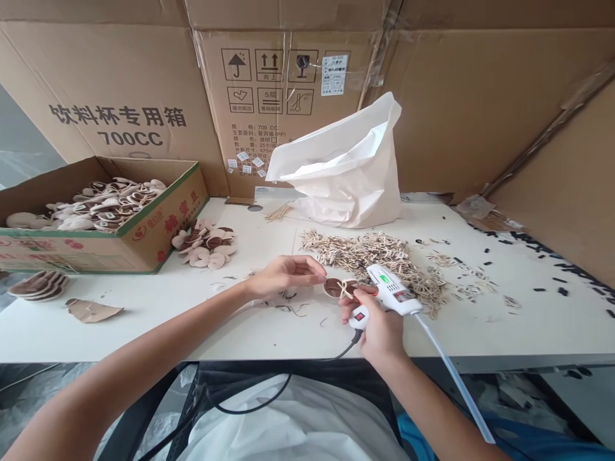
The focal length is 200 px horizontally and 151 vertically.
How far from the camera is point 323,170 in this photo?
0.426 meters

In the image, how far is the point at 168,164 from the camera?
55.0cm

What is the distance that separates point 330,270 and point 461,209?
609mm

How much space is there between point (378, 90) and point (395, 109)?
18.6 centimetres

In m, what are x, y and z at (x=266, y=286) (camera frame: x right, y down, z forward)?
(-0.068, 0.123, 0.326)

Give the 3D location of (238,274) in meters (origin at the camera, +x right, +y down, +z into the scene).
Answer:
(-0.151, 0.127, 0.426)

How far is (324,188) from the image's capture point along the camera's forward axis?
52.8 cm

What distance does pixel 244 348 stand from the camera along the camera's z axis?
31.1 centimetres

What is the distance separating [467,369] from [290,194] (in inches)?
48.55

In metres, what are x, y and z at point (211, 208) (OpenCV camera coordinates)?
(-0.316, -0.097, 0.639)

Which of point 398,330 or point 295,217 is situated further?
point 295,217

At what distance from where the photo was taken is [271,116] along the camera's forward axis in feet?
1.671

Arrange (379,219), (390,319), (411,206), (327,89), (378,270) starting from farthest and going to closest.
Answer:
(411,206) → (379,219) → (327,89) → (378,270) → (390,319)

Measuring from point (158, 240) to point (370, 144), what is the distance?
1.614 ft

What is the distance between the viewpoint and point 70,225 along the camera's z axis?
340 mm

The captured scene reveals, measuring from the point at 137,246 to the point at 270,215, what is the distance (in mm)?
363

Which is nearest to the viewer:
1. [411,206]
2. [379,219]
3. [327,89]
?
[327,89]

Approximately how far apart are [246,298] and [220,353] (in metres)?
0.113

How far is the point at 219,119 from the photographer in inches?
20.16

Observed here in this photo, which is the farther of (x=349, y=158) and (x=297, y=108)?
(x=297, y=108)

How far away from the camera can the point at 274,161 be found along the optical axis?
1.736ft

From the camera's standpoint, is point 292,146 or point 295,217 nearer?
point 292,146

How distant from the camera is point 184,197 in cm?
48.7
